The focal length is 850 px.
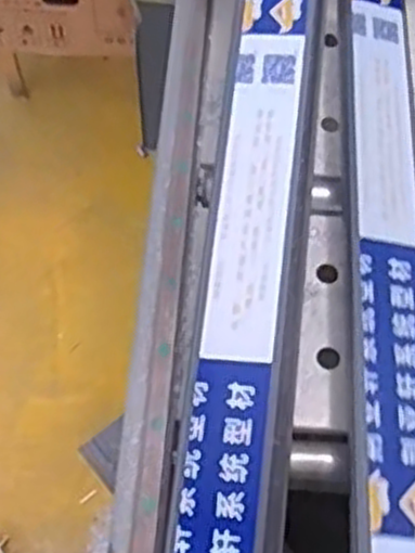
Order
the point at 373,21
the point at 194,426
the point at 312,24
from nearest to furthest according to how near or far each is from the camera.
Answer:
the point at 194,426, the point at 312,24, the point at 373,21

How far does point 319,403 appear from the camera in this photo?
26.86 inches

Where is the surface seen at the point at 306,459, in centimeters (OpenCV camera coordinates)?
(7.6, 13.9, 65.5)

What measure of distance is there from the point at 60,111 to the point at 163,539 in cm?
136.6

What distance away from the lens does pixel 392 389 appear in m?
0.633

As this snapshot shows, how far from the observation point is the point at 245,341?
2.080 ft

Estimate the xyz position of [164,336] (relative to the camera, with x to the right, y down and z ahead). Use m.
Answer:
(-0.035, 0.048, 0.693)

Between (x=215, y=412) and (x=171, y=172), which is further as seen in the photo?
(x=171, y=172)

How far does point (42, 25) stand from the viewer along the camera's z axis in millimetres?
1642

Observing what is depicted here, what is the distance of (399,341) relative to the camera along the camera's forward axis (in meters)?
0.654

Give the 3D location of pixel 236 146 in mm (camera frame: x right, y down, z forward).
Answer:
(24, -105, 686)

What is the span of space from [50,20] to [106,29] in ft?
0.357

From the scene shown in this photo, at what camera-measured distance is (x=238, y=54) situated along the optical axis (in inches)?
28.09

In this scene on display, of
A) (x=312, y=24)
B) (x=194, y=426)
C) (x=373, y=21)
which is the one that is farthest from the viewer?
(x=373, y=21)

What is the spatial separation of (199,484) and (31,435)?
0.914 m

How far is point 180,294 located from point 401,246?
0.188m

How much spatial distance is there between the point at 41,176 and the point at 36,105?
0.181 meters

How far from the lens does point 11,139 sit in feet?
5.944

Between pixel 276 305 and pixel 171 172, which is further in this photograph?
pixel 171 172

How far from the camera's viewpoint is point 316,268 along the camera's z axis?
2.431ft

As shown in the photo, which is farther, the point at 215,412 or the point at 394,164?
the point at 394,164

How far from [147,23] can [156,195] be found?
59.1cm

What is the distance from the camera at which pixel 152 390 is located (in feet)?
2.201
